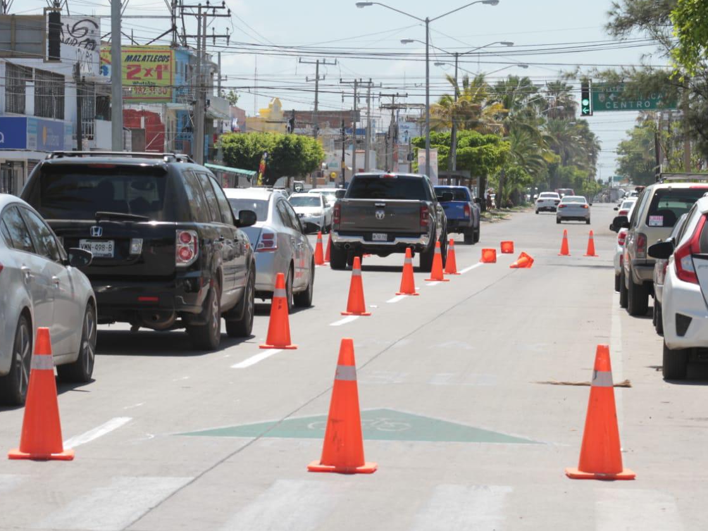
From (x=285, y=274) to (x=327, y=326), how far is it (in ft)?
4.61

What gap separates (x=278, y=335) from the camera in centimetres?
1410

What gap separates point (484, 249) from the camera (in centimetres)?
3487

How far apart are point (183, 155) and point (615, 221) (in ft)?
30.3

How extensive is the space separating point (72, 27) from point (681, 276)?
50.6m

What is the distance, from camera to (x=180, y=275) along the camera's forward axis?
1291 centimetres

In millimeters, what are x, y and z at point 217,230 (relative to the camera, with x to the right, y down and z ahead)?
(-1418, -361, 13842)

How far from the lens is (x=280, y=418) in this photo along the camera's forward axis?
9583 millimetres

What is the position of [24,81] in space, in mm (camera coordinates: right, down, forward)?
(-13330, -7419, 53878)

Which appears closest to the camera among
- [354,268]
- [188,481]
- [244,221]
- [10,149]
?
[188,481]

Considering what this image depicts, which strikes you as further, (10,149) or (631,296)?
(10,149)

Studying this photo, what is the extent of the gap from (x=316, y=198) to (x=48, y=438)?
1768 inches

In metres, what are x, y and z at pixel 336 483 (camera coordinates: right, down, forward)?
(-0.10, 1.20, 7.37)

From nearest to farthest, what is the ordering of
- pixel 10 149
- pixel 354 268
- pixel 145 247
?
pixel 145 247, pixel 354 268, pixel 10 149

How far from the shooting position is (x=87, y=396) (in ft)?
34.4

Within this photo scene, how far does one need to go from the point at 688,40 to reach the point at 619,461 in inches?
457

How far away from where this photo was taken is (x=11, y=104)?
5281 cm

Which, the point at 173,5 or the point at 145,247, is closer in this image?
the point at 145,247

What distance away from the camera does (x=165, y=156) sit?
13.4 metres

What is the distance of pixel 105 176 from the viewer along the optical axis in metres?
13.2

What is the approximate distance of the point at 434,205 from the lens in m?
28.8

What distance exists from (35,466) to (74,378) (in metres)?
3.51

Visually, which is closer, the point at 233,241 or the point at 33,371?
the point at 33,371
